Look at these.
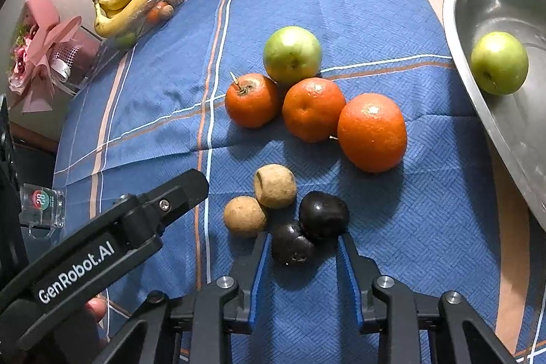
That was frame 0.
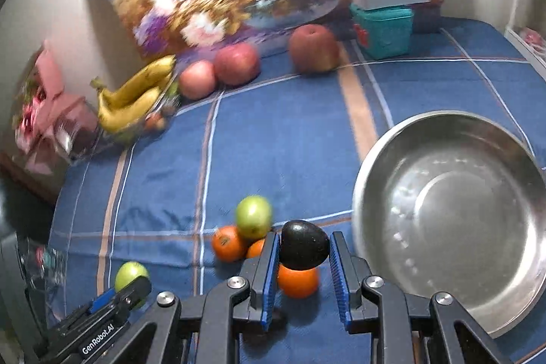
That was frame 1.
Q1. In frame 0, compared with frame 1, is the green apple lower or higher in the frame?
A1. higher

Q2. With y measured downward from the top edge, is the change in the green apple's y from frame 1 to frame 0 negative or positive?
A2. negative

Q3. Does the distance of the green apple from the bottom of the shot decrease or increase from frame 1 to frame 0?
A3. increase

